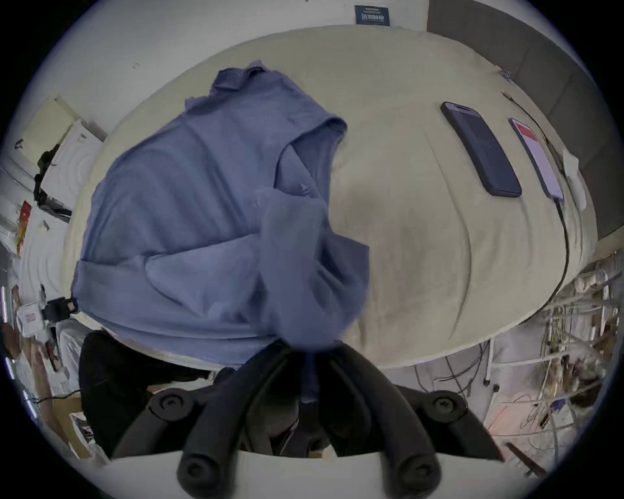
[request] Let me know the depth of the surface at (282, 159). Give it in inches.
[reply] approximately 5.8 in
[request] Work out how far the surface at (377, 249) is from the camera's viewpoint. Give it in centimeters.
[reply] approximately 13.2 cm
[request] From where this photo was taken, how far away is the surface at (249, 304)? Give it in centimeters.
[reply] approximately 12.5 cm
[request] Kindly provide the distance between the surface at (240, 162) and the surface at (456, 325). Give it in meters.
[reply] approximately 0.237 m
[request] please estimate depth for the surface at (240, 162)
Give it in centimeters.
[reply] approximately 15.4 cm
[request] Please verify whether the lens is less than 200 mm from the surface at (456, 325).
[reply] yes
